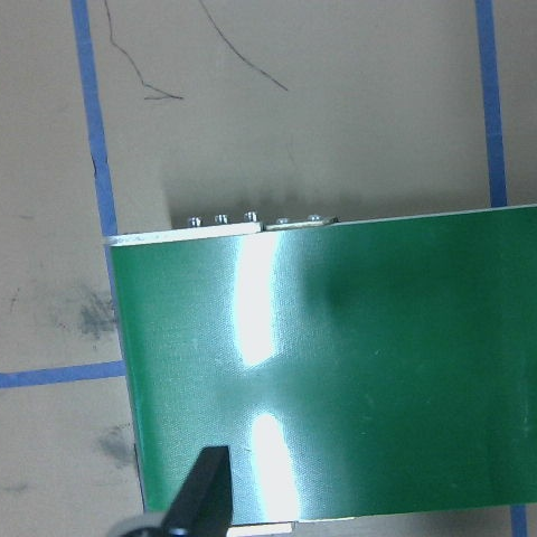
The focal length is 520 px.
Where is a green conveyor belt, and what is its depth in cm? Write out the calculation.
Pixel: (361, 358)
Opposite edges: (404, 219), (429, 509)
Span in pixels = √((429 − 404)² + (509 − 219)²) = 291 px
Real span ≈ 14.8 cm
Depth = focal length × real span ÷ span in pixels = 520 × 14.8 ÷ 291 = 26.4 cm
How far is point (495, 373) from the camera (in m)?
0.259
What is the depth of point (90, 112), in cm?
31.6
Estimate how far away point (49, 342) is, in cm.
33.3
